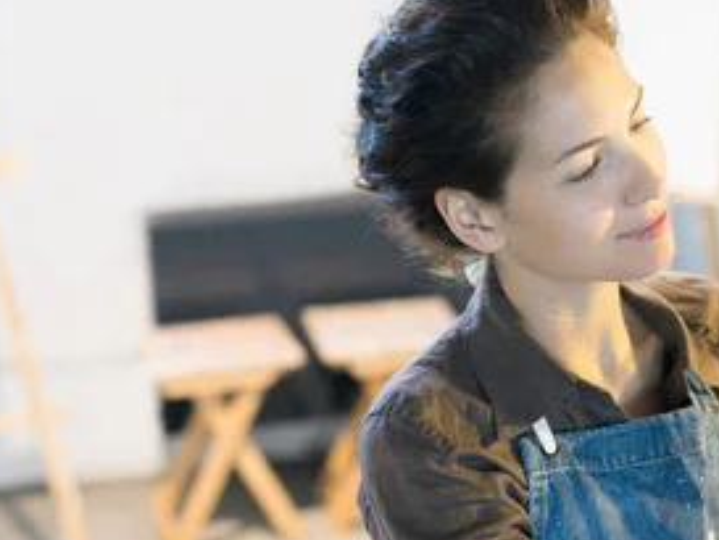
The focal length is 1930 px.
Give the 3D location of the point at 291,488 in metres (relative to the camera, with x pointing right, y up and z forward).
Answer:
(-0.17, -0.53, 4.68)

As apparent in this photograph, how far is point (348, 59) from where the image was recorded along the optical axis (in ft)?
15.3

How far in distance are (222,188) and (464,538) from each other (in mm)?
3362

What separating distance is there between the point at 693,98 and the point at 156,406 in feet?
5.56

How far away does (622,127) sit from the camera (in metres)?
1.44

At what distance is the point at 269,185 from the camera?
4707 millimetres

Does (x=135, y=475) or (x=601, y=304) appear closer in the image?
(x=601, y=304)

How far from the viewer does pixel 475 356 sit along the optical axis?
1.49m

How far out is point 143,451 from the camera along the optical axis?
4830mm

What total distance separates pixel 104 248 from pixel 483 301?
3.23 metres

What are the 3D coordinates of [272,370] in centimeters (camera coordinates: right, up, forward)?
(-19, -22, 426)

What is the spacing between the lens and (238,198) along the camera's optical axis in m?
4.71

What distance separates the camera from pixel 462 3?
4.71 ft

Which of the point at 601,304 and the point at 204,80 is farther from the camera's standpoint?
the point at 204,80

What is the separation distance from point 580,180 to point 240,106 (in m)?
3.25

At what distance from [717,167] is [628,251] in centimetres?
245

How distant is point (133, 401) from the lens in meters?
4.78

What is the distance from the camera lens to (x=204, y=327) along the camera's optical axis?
4555 millimetres

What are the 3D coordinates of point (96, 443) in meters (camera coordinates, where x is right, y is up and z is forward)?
(-0.65, -0.43, 4.80)

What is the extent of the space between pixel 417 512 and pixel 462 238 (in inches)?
9.2

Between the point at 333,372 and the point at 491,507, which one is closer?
the point at 491,507
